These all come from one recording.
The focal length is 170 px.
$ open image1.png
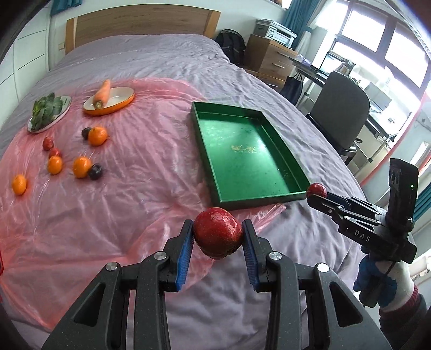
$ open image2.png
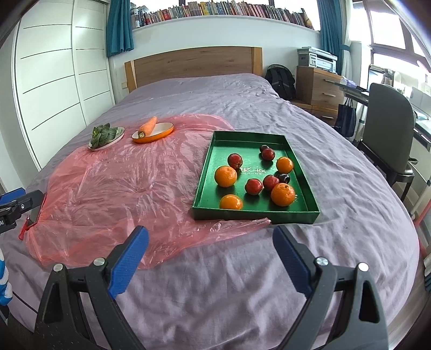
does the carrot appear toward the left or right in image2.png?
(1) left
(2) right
(1)

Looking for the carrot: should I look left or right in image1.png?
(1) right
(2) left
(2)

